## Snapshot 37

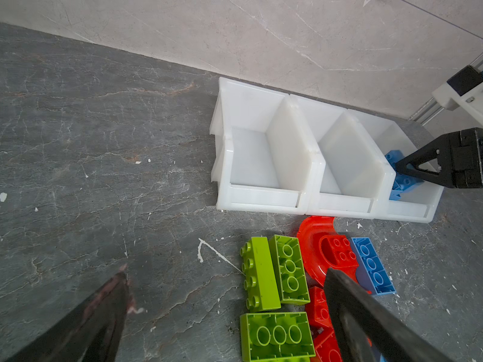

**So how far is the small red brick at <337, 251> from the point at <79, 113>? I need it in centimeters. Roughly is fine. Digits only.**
40

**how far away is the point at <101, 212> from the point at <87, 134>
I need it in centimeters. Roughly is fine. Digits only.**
12

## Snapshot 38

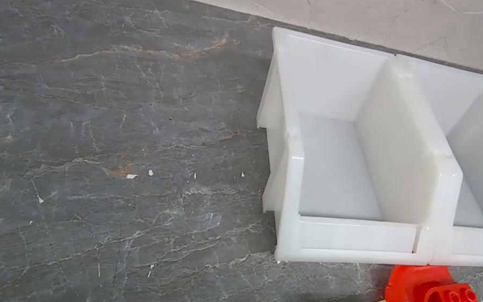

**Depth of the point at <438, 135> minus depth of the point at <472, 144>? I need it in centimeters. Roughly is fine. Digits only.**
-9

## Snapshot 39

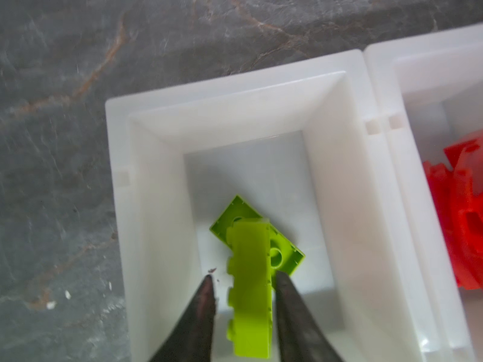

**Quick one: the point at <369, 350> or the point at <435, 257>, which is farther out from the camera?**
point at <369, 350>

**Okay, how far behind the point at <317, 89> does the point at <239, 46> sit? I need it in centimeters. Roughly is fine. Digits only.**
8

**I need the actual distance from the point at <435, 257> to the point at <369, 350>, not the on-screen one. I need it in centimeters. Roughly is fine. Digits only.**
7

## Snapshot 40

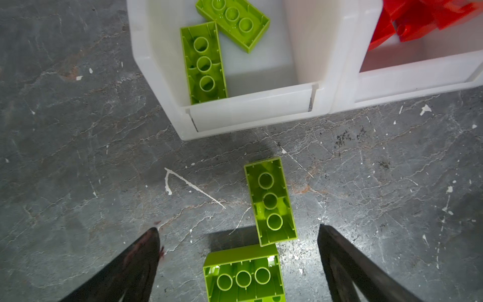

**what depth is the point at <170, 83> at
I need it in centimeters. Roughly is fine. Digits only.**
11

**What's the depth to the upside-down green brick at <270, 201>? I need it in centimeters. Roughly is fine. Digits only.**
14

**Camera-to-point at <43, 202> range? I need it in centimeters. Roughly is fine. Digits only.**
17

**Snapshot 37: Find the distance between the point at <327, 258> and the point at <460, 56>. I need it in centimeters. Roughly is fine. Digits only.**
72

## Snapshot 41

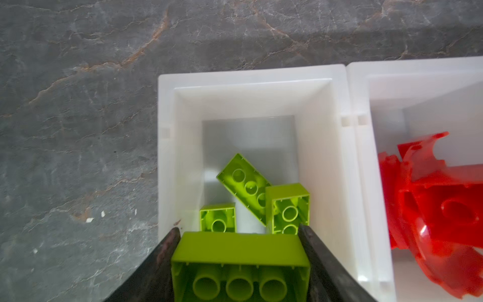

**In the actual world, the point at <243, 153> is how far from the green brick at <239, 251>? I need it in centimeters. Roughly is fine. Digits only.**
11

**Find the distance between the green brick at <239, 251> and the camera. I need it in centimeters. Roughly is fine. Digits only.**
7

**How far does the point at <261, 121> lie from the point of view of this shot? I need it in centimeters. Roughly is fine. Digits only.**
18

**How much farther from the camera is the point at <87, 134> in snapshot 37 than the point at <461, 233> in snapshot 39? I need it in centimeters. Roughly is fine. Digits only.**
17

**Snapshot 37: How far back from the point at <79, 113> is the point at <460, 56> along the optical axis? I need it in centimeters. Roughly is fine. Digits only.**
31

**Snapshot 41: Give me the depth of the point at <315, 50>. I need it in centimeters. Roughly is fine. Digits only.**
19

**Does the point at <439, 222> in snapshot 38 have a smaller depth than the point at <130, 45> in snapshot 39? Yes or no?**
no

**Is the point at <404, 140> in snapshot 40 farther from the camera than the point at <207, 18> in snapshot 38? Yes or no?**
no

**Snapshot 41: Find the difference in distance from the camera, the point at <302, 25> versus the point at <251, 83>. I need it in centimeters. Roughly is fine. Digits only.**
9

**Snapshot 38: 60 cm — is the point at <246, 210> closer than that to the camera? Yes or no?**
yes

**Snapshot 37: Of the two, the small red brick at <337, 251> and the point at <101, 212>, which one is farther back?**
small red brick at <337, 251>

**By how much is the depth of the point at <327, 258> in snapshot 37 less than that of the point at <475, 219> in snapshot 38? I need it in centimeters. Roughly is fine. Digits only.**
5

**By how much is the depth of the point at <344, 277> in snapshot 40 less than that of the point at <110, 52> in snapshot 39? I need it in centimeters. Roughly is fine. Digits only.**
10

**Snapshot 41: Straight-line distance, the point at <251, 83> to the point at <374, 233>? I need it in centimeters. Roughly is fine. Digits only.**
11

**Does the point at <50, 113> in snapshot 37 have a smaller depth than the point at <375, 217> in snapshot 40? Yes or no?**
no

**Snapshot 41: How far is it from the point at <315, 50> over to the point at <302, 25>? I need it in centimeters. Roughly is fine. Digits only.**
3

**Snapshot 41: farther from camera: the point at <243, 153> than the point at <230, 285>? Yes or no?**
yes

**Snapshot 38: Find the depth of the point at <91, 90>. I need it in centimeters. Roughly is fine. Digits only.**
34

